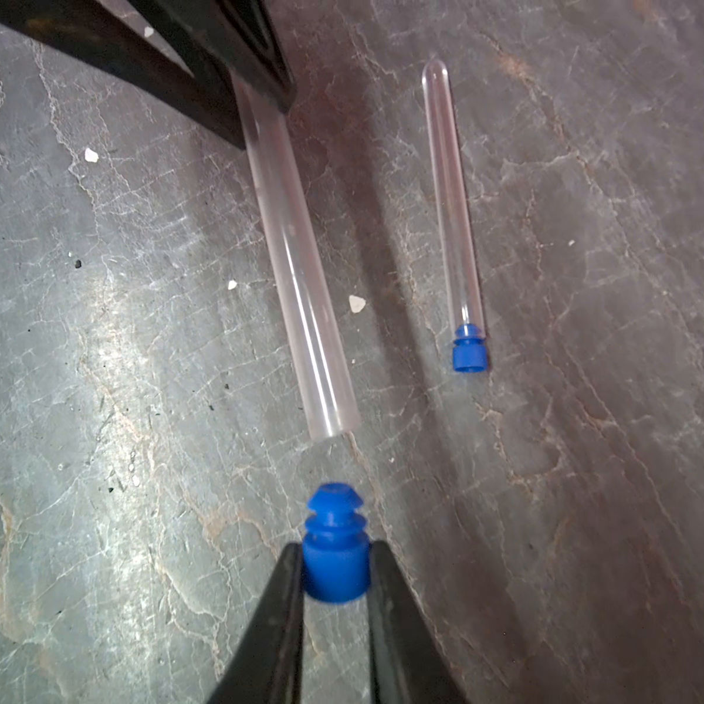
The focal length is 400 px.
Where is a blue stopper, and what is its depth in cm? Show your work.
Location: (334, 546)
Edge pixels: (303, 543), (369, 543)
Size in pixels = 369 - 303 = 66 px
Actual size ≈ 1.5 cm
Depth = focal length × actual size / size in pixels = 400 × 1.5 / 66 = 9.1 cm
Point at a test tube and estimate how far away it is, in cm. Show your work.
Location: (463, 291)
Edge pixels: (438, 58), (471, 371)
Size in pixels = √((471 - 438)² + (371 - 58)²) = 315 px
Actual size ≈ 16.5 cm
Depth = focal length × actual size / size in pixels = 400 × 16.5 / 315 = 21.0 cm
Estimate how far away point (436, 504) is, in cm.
18.4
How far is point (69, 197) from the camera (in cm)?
20.5
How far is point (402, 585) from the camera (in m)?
0.08
